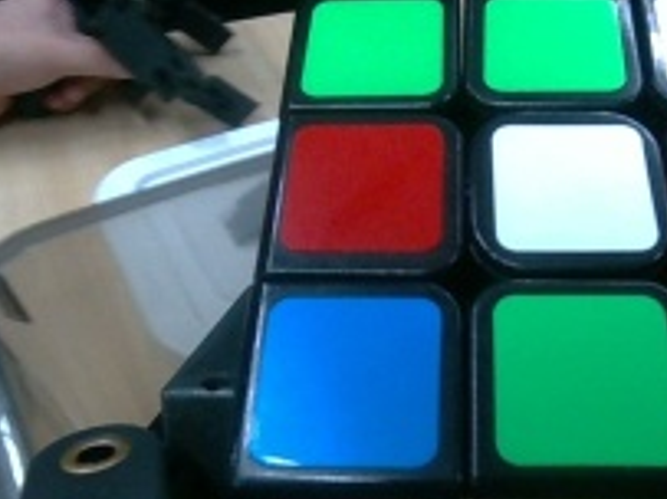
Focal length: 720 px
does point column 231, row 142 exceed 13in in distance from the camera yes
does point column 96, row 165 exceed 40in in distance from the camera no
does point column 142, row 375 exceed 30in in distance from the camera no
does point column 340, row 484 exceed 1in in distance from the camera yes
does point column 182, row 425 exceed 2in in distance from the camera yes
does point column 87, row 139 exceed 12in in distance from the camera yes
